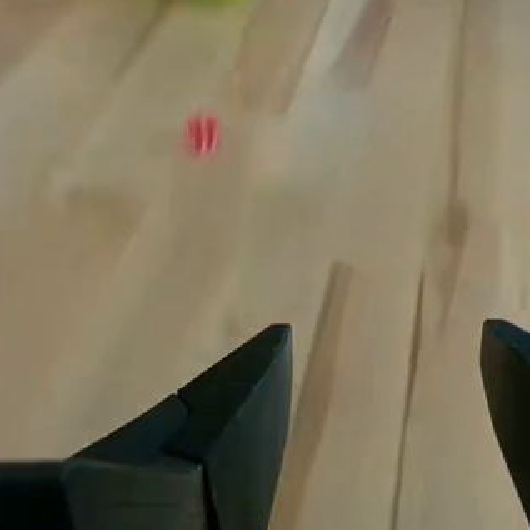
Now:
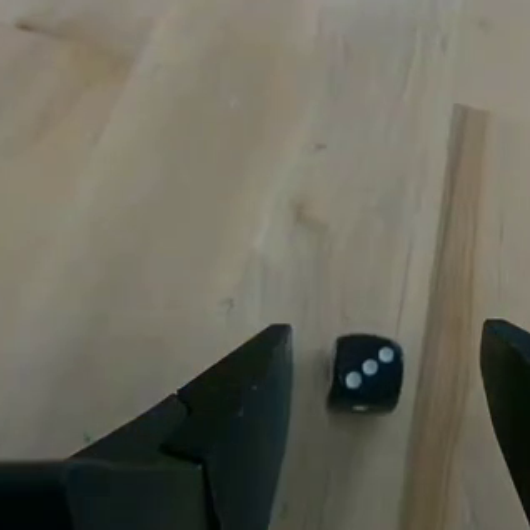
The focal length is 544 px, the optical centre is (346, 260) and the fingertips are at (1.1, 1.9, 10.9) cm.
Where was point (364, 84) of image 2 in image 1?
[278, 244]
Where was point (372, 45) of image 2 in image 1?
[286, 218]
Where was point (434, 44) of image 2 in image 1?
[325, 216]
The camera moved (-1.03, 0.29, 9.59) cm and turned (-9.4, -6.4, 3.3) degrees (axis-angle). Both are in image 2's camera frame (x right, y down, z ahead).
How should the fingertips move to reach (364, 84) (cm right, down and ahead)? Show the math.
In image 1: (278, 244)
Lens distortion: small
With the camera's turn undone = (278, 244) rotated by (9.4, 6.4, -3.3) degrees = (335, 156)
Disparity in y = 156 − 84 = 72 px
Pixels from centre = 156 − 260 = -104 px
Depth = (focal length × move down − pixels from centre × move ahead) / disparity = (544 × 0.29 − (-104) × 9.59) / 72 = (157.76 − (-997.36)) / 72 = 1155.12 / 72 = 16.0 cm
Right of the camera = (x − centre x) × depth / focal length = (364 − 346) × 16.0 / 544 = 0.5 cm
Down from the camera = (y − centre y) × depth / focal length = (84 − 260) × 16.0 / 544 = -5.2 cm
Offset = (right, down, depth) − fingertips = (0.5, -5.2, 16.0) − (1.1, 1.9, 10.9) = (-0.6, -7.1, 5.1) cm
Would the fingertips close on that exact spot? no
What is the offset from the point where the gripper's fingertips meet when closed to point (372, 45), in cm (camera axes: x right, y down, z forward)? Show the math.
In image 1: (286, 218)
Lens distortion: small
With the camera's turn undone = (286, 218) rotated by (9.4, 6.4, -3.3) degrees = (341, 129)
Disparity in y = 129 − 45 = 84 px
Pixels from centre = 129 − 260 = -131 px
Depth = (focal length × move down − pixels from centre × move ahead) / disparity = (544 × 0.29 − (-131) × 9.59) / 84 = (157.76 − (-1256.29)) / 84 = 1414.05 / 84 = 16.8 cm
Right of the camera = (x − centre x) × depth / focal length = (372 − 346) × 16.8 / 544 = 0.8 cm
Down from the camera = (y − centre y) × depth / focal length = (45 − 260) × 16.8 / 544 = -6.6 cm
Offset = (right, down, depth) − fingertips = (0.8, -6.6, 16.8) − (1.1, 1.9, 10.9) = (-0.3, -8.5, 5.9) cm
Would the fingertips close on that exact spot? no
